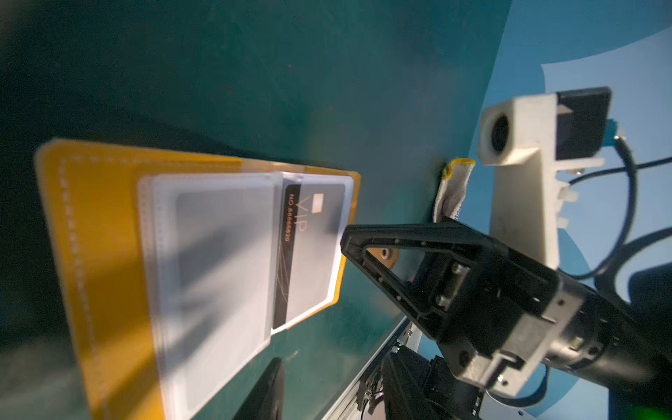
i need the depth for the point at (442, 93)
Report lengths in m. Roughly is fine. Estimated at 0.28m.
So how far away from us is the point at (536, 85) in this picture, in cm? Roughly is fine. Somewhere near 47cm.
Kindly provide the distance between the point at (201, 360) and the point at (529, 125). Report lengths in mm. Close to 185mm.
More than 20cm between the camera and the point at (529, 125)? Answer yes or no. No
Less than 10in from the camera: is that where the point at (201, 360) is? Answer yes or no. Yes
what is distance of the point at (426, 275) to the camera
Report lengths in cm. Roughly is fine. 15cm from the camera.
